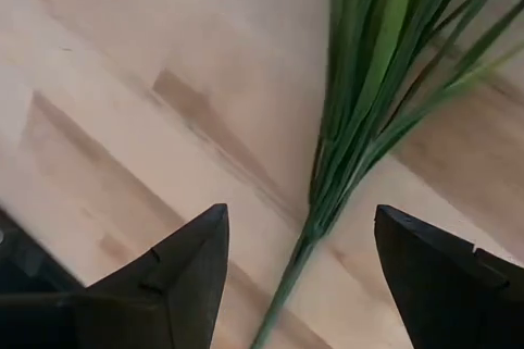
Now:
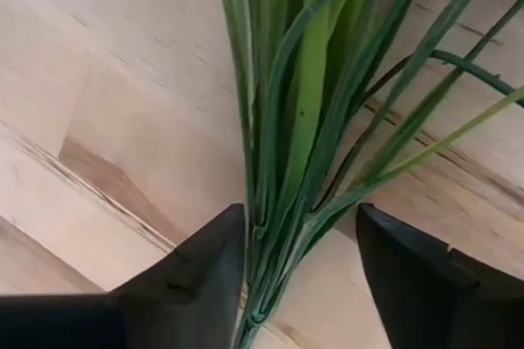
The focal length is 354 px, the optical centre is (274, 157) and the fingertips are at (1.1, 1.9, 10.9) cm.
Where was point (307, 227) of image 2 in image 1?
[369, 147]
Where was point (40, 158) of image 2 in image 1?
[137, 88]
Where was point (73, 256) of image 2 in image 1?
[155, 178]
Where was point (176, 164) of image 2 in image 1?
[259, 96]
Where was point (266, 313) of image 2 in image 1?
[325, 228]
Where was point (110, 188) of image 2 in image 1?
[196, 117]
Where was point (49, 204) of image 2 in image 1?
[139, 131]
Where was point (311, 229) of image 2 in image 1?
[371, 151]
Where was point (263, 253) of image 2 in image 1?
[332, 171]
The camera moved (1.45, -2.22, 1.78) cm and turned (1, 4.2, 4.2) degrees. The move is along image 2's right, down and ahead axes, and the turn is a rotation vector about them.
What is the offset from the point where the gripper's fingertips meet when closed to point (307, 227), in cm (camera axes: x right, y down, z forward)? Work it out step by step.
In image 1: (369, 147)
Lens distortion: small
Corrected for the turn = (369, 147) rotated by (-1, -4.2, -4.2) degrees = (341, 147)
Disparity in y = 147 - 227 = -80 px
Pixels from centre = 147 - 157 = -10 px
Depth = (focal length · move down - pixels from centre · move ahead) / disparity = (354 · (-2.22) - (-10) · 1.78) / (-80) = (-785.88 - (-17.8)) / (-80) = -768.08 / (-80) = 9.6 cm
Right of the camera = (x - centre x) · depth / focal length = (307 - 274) · 9.6 / 354 = 0.9 cm
Down from the camera = (y - centre y) · depth / focal length = (227 - 157) · 9.6 / 354 = 1.9 cm
From the fingertips = (right, down, depth) - fingertips = (0.9, 1.9, 9.6) - (1.1, 1.9, 10.9) = (-0.2, 0.0, -1.3) cm
If I closed now, would that point be between the fingertips? yes
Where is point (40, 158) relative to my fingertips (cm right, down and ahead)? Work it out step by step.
In image 1: (137, 88)
Lens distortion: small
Corrected for the turn = (137, 88) rotated by (-1, -4.2, -4.2) degrees = (102, 104)
Disparity in x = 102 - 40 = 62 px
Pixels from centre = 102 - 274 = -172 px
Depth = (focal length · move right - pixels from centre · move ahead) / disparity = (354 · 1.45 - (-172) · 1.78) / 62 = (513.3 - (-306.16)) / 62 = 819.46 / 62 = 13.2 cm
Right of the camera = (x - centre x) · depth / focal length = (40 - 274) · 13.2 / 354 = -8.7 cm
Down from the camera = (y - centre y) · depth / focal length = (158 - 157) · 13.2 / 354 = 0.0 cm
From the fingertips = (right, down, depth) - fingertips = (-8.7, 0.0, 13.2) - (1.1, 1.9, 10.9) = (-9.8, -1.9, 2.3) cm
If I closed now, would that point be between the fingertips? no
